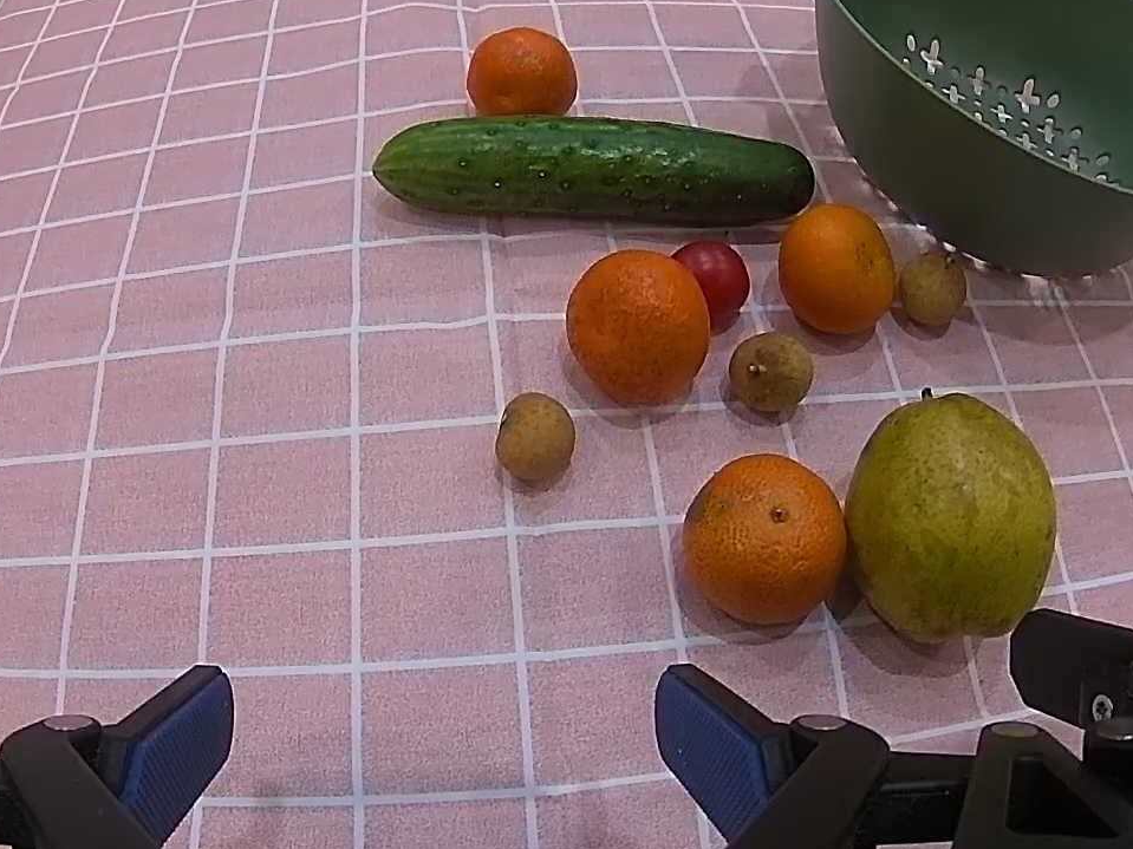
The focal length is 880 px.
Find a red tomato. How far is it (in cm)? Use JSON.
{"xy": [711, 278], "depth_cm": 27.2}
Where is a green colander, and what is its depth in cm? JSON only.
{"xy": [1016, 86], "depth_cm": 33.5}
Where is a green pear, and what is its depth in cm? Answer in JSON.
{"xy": [949, 517], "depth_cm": 19.3}
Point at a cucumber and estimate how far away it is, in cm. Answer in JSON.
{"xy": [591, 169], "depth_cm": 28.6}
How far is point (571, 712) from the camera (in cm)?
23.4
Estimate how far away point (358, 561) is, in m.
0.260
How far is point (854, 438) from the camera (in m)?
0.265
